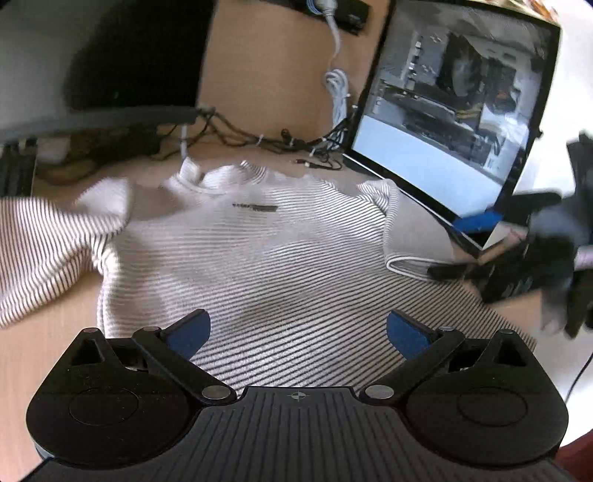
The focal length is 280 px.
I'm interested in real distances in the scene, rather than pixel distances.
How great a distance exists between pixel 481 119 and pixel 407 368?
1.568 ft

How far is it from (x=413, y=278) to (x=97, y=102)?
39.1cm

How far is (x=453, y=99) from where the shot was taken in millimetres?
395

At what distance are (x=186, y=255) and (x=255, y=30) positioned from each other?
0.432 metres

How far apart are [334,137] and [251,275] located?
1.618 feet

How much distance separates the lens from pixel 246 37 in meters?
0.403

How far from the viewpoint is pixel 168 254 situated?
239 millimetres

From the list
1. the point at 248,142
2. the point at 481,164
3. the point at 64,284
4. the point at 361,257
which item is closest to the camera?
the point at 64,284

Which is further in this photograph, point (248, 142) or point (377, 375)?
point (248, 142)

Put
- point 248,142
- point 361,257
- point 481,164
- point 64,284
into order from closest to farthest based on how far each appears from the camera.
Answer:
1. point 64,284
2. point 361,257
3. point 481,164
4. point 248,142

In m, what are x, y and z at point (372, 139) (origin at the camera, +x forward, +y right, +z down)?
(0.556, 0.168, -0.230)

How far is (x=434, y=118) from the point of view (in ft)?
1.434

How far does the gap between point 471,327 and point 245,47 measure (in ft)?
1.835

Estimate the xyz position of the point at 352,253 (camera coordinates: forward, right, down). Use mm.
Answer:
(316, 67, 6)

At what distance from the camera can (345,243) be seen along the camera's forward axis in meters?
0.332

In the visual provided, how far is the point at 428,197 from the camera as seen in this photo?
47.9cm

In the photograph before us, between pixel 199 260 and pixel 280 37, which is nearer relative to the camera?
pixel 199 260

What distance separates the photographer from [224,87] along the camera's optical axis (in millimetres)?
447

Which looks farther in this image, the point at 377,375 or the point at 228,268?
the point at 228,268

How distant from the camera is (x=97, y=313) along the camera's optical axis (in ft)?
0.541

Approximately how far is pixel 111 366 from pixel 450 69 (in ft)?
1.905

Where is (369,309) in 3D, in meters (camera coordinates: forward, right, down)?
(0.250, 0.070, 0.057)

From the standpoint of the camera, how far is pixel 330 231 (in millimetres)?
344
